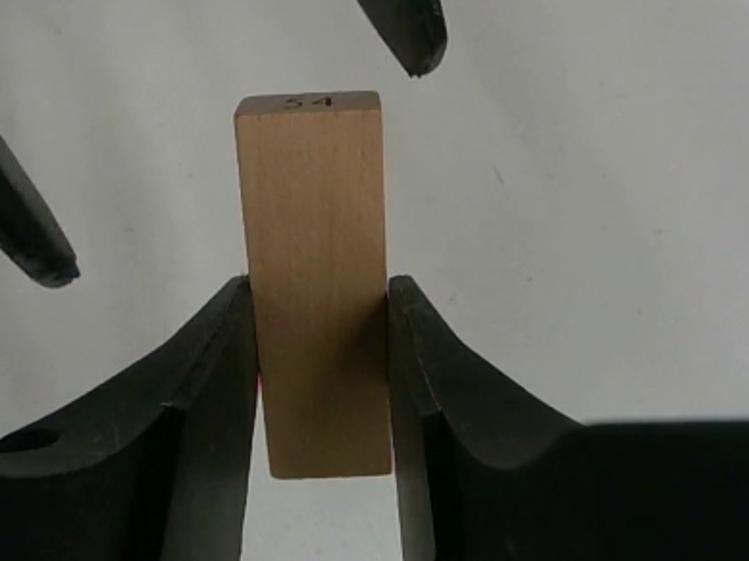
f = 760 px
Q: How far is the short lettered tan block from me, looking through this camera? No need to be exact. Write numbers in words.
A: Thirteen centimetres.
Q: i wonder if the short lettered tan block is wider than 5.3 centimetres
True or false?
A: False.
